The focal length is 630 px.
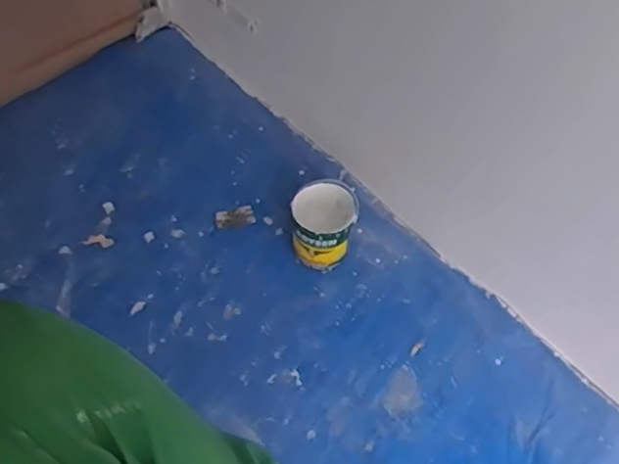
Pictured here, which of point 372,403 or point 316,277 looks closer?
point 372,403

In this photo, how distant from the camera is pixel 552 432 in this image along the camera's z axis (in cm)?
152.6

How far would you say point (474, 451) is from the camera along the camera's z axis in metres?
1.498

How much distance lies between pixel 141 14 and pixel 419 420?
1543mm

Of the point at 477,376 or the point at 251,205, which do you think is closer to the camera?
the point at 477,376

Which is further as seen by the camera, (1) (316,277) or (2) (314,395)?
(1) (316,277)

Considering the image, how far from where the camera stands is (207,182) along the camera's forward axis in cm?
190.3

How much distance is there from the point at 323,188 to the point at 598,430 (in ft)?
2.984

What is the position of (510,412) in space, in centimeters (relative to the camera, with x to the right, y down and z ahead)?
(49.8, 44.7, 154.7)

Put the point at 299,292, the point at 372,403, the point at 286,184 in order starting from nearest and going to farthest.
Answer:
1. the point at 372,403
2. the point at 299,292
3. the point at 286,184

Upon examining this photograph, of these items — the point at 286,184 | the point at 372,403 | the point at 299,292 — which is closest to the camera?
the point at 372,403

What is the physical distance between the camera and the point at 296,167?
1930 millimetres

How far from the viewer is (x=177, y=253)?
178.1 cm

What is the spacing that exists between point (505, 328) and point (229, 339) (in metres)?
0.729

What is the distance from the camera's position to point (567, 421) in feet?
5.032

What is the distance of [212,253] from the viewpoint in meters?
1.789

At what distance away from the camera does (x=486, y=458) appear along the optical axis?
1.491 meters

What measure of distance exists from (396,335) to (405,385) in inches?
5.28

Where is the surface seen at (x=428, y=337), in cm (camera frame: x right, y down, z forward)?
(31.4, 27.8, 164.8)

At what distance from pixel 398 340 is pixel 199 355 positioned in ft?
1.715

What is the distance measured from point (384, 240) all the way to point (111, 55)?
1.122 m

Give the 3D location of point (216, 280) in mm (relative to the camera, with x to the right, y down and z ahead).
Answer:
(-259, 136, 1750)

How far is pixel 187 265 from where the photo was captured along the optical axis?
1.763 metres
